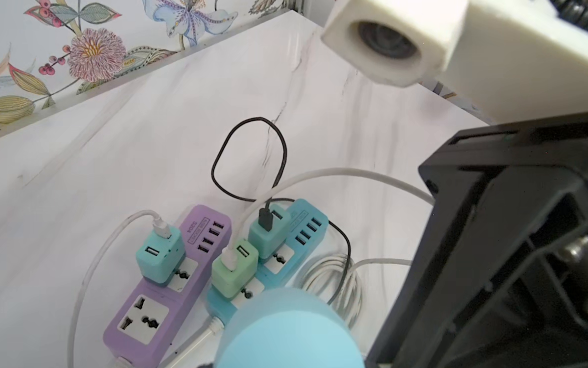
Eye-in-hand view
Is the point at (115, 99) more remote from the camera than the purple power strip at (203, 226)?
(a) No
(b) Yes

b

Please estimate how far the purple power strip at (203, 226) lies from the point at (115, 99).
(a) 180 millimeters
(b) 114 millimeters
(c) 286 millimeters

c

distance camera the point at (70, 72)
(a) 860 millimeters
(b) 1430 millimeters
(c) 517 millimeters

c

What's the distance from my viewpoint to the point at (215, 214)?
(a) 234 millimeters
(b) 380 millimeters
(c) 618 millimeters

b

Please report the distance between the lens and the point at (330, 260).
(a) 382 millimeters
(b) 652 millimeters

a

